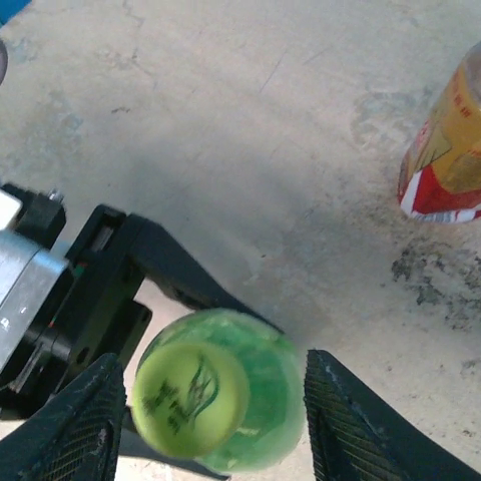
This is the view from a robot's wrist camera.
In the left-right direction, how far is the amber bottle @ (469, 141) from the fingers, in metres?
right: 0.151 metres
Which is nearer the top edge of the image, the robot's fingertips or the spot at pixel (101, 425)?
the robot's fingertips
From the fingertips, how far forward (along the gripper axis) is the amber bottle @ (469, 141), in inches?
approximately 6.4 inches
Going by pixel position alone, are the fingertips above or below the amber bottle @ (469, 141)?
below
